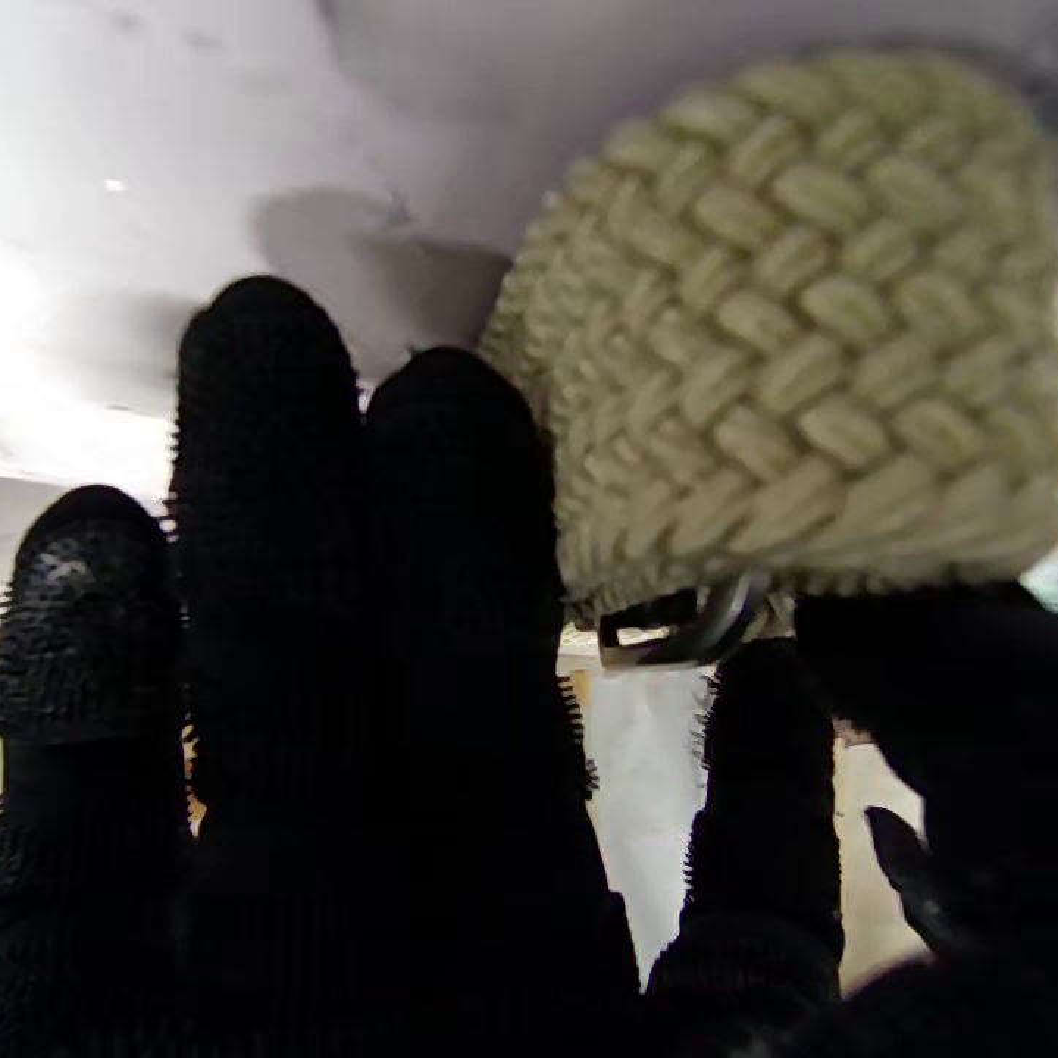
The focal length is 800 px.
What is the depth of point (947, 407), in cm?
5.8
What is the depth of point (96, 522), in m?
0.095
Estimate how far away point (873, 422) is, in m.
0.058
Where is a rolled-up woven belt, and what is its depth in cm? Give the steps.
Pixel: (775, 343)
Endpoints: (487, 358), (1055, 302)
Apparent span = √((1055 - 487)² + (358 - 302)²) = 571 px
True span ≈ 4.7 cm
Distance from the camera = focal length × true span / apparent span = 800 × 4.7 / 571 = 6.6 cm
